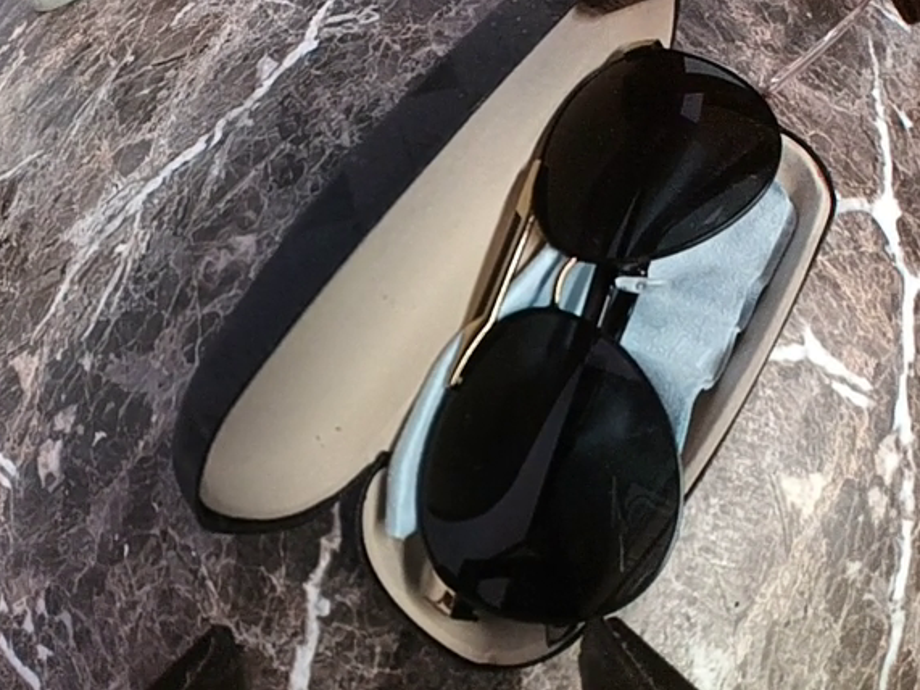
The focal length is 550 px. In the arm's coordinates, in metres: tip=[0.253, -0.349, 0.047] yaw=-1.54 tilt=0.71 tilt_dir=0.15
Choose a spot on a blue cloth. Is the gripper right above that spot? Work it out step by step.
Blue cloth: pixel (701, 294)
Where the gripper would land: (431, 620)
Offset right in the image: about 0.069 m
Offset up in the image: about 0.073 m
Image right, in the arm's axes = (cos(yaw), sin(yaw)) = (cos(-1.54), sin(-1.54)) = (0.031, -1.000)
Image up, in the arm's axes = (-sin(yaw), cos(yaw)) = (1.000, 0.031)
Move = offset right * image right + offset up * image up = 0.069 * (0.031, -1.000) + 0.073 * (1.000, 0.031) = (0.075, -0.067) m
New position = tip + move = (0.253, -0.349) + (0.075, -0.067) = (0.328, -0.416) m
Distance to move = sqrt(0.075^2 + (-0.067)^2) = 0.101 m
Lined up (within 0.02 m)? 0.101 >= 0.02, so no
